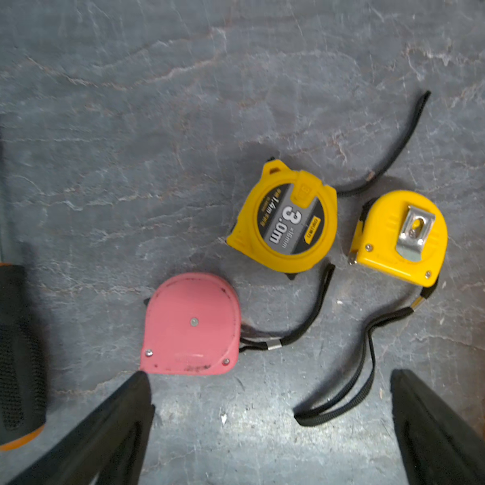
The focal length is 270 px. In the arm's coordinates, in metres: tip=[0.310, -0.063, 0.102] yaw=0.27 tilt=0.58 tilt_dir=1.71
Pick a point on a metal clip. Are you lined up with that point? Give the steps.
Metal clip: pixel (419, 221)
Spot straight below the gripper: (256, 328)
Gap right in the image ≈ 0.104 m
Gap up in the image ≈ 0.067 m
Image right, in the arm's axes = (cos(yaw), sin(yaw)) = (cos(0.27), sin(0.27)) = (0.964, 0.267)
Image up, in the arm's axes = (-sin(yaw), cos(yaw)) = (-0.267, 0.964)
Move = gap right * image right + gap up * image up = 0.104 * (0.964, 0.267) + 0.067 * (-0.267, 0.964) = (0.082, 0.092) m
New position = tip + move = (0.310, -0.063) + (0.082, 0.092) = (0.392, 0.029) m
Length of the move = sqrt(0.082^2 + 0.092^2) = 0.123 m
Lined up (within 0.02 m)? 0.123 >= 0.02, so no
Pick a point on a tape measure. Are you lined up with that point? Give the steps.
Tape measure: pixel (284, 231)
Spot straight below the gripper: (256, 328)
Gap right in the image ≈ 0.015 m
Gap up in the image ≈ 0.059 m
Image right, in the arm's axes = (cos(yaw), sin(yaw)) = (cos(0.27), sin(0.27)) = (0.964, 0.267)
Image up, in the arm's axes = (-sin(yaw), cos(yaw)) = (-0.267, 0.964)
Move = gap right * image right + gap up * image up = 0.015 * (0.964, 0.267) + 0.059 * (-0.267, 0.964) = (-0.001, 0.061) m
New position = tip + move = (0.310, -0.063) + (-0.001, 0.061) = (0.309, -0.002) m
Length of the move = sqrt((-0.001)^2 + 0.061^2) = 0.061 m
Lined up (within 0.02 m)? 0.061 >= 0.02, so no
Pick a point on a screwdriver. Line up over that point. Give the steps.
Screwdriver: pixel (7, 364)
Spot straight below the gripper: (256, 328)
Gap right in the image ≈ -0.138 m
Gap up in the image ≈ -0.010 m
Image right, in the arm's axes = (cos(yaw), sin(yaw)) = (cos(0.27), sin(0.27)) = (0.964, 0.267)
Image up, in the arm's axes = (-sin(yaw), cos(yaw)) = (-0.267, 0.964)
Move = gap right * image right + gap up * image up = -0.138 * (0.964, 0.267) + (-0.010) * (-0.267, 0.964) = (-0.130, -0.046) m
New position = tip + move = (0.310, -0.063) + (-0.130, -0.046) = (0.180, -0.109) m
Length of the move = sqrt((-0.130)^2 + (-0.046)^2) = 0.138 m
Lined up already (within 0.02 m)? 0.138 >= 0.02, so no
